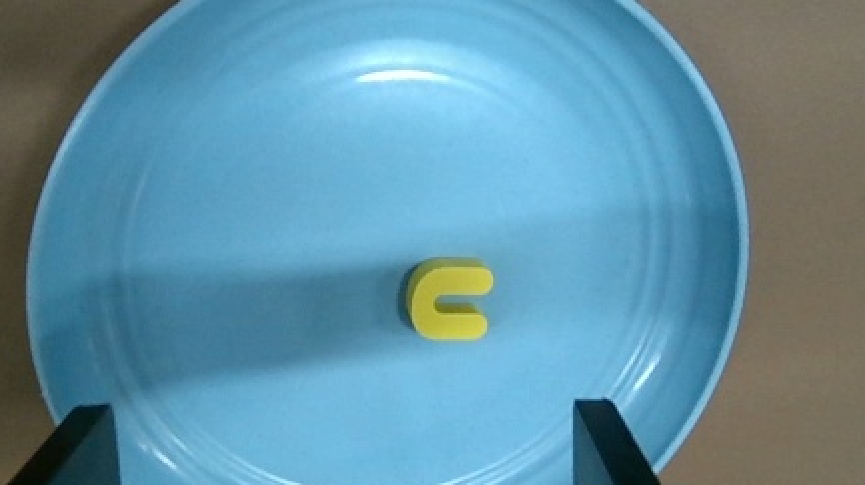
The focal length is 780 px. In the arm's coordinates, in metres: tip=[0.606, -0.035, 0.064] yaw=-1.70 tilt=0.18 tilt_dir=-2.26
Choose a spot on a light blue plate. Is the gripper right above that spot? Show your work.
Light blue plate: at (214, 146)
Going straight down, the gripper lands at: (325, 293)
Gap right in the image ≈ -0.029 m
Gap up in the image ≈ 0.045 m
Image right, in the arm's axes = (cos(yaw), sin(yaw)) = (cos(-1.70), sin(-1.70)) = (-0.129, -0.992)
Image up, in the arm's axes = (-sin(yaw), cos(yaw)) = (0.992, -0.129)
Move = gap right × image right + gap up × image up = -0.029 × (-0.129, -0.992) + 0.045 × (0.992, -0.129) = (0.048, 0.023) m
Goal = tip + move = (0.606, -0.035) + (0.048, 0.023) = (0.654, -0.012) m
Length of the move = √(0.048² + 0.023²) = 0.053 m
Lined up (within 0.02 m)? 0.053 ≥ 0.02, so no
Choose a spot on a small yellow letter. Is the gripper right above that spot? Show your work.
Small yellow letter: at (426, 304)
Going straight down, the gripper lands at: (325, 293)
Gap right in the image ≈ 0.028 m
Gap up in the image ≈ -0.003 m
Image right, in the arm's axes = (cos(yaw), sin(yaw)) = (cos(-1.70), sin(-1.70)) = (-0.129, -0.992)
Image up, in the arm's axes = (-sin(yaw), cos(yaw)) = (0.992, -0.129)
Move = gap right × image right + gap up × image up = 0.028 × (-0.129, -0.992) + (-0.003) × (0.992, -0.129) = (-0.007, -0.027) m
Goal = tip + move = (0.606, -0.035) + (-0.007, -0.027) = (0.599, -0.062) m
Length of the move = √((-0.007)² + (-0.027)²) = 0.028 m
Lined up (within 0.02 m)? 0.028 ≥ 0.02, so no
